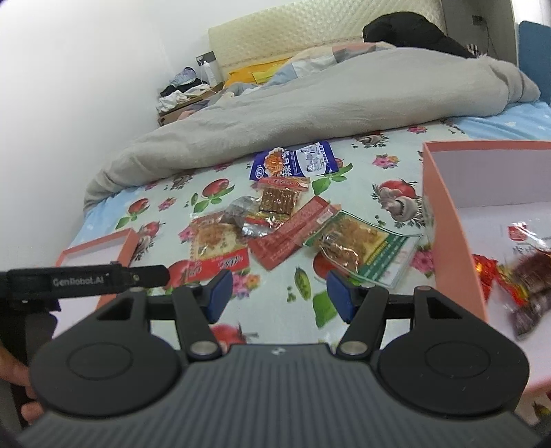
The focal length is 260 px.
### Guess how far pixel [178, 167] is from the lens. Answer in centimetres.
67.8 cm

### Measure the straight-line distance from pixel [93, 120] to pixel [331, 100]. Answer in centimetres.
134.9 cm

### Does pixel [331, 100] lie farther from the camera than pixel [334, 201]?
Yep

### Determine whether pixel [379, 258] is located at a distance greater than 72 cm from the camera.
Nope

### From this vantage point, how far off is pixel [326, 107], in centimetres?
57.8 cm

